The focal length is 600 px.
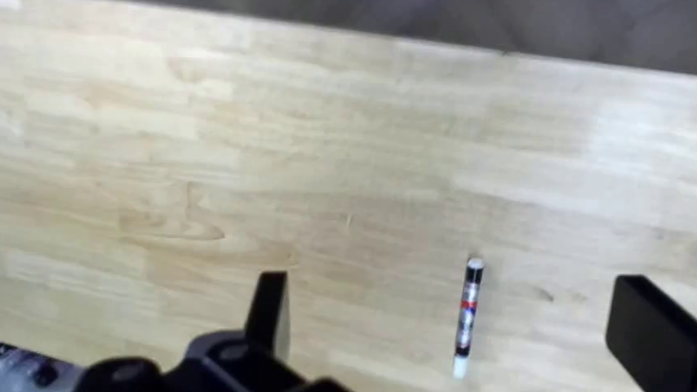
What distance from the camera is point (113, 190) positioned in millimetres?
731

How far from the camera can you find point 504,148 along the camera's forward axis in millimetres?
576

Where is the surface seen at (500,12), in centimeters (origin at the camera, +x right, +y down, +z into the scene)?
(30.5, -36.8, 122.7)

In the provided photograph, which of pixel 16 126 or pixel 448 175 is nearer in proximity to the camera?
pixel 448 175

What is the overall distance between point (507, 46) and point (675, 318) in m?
1.19

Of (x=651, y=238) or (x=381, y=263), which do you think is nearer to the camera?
(x=651, y=238)

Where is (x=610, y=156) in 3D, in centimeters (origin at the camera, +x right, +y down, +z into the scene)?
(23.8, -3.6, 55.2)

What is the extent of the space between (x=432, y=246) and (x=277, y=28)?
272 millimetres

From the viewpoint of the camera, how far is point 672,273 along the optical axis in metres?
0.57

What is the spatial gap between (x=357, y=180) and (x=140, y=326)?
38.5cm

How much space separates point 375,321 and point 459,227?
0.512ft

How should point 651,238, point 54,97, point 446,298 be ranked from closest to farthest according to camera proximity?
point 651,238, point 446,298, point 54,97

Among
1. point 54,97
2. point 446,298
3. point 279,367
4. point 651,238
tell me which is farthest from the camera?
point 54,97

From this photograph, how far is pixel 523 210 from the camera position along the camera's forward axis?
591 mm

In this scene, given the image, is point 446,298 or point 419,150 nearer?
point 419,150

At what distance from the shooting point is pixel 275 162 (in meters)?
0.65

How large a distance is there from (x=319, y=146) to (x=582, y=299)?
0.31 metres

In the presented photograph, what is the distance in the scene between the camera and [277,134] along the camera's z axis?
64.0 cm

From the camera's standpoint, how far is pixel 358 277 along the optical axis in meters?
0.67

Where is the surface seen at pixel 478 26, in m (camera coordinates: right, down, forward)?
(0.266, -0.346, 1.247)

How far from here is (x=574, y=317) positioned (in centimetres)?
61.4

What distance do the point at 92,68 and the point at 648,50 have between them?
1.00 metres

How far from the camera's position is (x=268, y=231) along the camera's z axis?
68.5 centimetres
